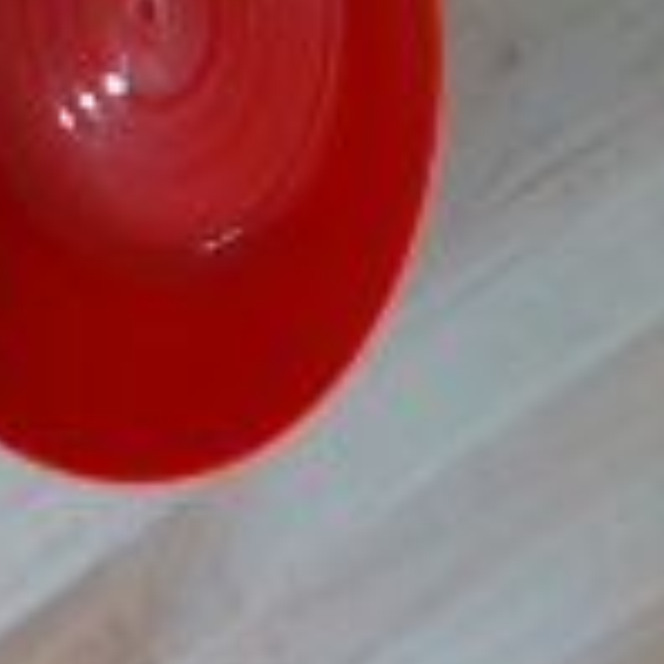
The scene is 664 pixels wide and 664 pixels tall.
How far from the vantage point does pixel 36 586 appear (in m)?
0.243

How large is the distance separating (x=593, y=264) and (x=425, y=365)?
4.9 cm

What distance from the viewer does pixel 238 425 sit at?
18.3 centimetres

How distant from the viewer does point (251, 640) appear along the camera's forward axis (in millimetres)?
257

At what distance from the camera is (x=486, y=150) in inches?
8.16

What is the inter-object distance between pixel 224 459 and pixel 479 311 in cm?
8.1

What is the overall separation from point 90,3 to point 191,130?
3.0 centimetres

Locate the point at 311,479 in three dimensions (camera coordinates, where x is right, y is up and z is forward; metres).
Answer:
(-0.006, -0.032, 0.238)

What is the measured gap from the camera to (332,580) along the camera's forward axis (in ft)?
0.826

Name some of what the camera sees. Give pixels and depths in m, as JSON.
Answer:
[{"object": "shiny red bowl", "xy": [137, 164], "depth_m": 0.199}]

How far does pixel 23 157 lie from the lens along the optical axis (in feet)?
0.643

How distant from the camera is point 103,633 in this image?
0.251 meters

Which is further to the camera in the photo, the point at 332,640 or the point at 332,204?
the point at 332,640

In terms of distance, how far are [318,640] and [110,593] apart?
0.209 ft

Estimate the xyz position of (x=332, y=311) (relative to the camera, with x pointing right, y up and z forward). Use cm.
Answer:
(0.0, 0.3, 18.4)

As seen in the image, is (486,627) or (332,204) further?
(486,627)

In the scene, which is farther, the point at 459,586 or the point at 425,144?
the point at 459,586

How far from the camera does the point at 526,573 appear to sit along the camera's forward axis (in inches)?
10.16
